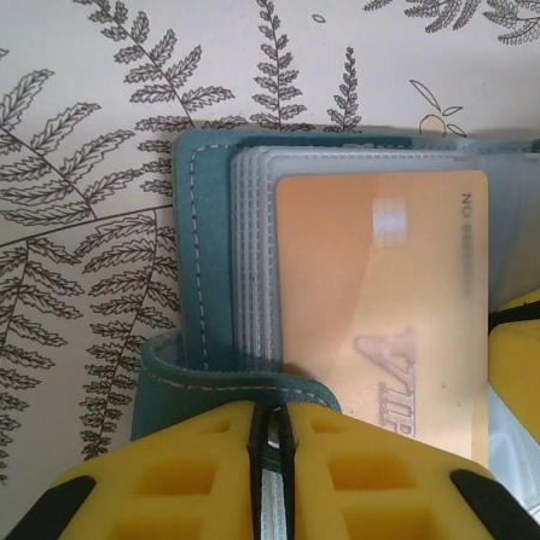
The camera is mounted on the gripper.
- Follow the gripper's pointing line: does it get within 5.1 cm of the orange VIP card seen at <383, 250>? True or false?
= true
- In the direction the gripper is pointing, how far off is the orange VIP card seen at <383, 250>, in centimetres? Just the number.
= 2.3
